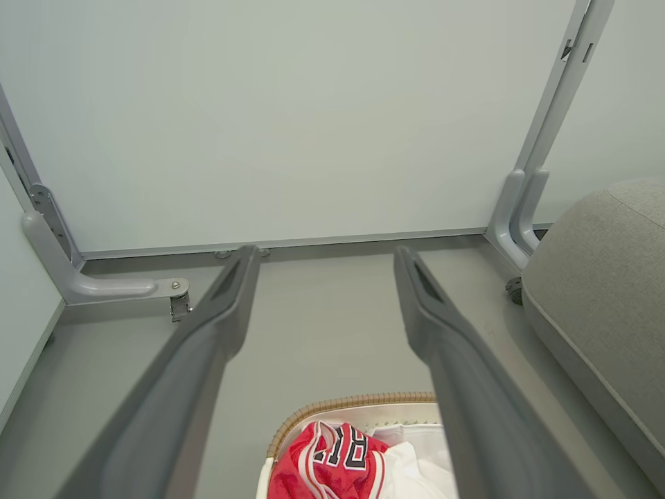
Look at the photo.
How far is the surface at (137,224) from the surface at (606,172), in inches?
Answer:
43 inches
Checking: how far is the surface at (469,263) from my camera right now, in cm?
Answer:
86 centimetres
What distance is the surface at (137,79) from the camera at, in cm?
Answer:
50 centimetres
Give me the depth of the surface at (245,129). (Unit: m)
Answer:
0.59 metres
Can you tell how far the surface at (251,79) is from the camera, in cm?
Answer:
54 centimetres
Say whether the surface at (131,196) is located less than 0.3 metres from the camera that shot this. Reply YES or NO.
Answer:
NO
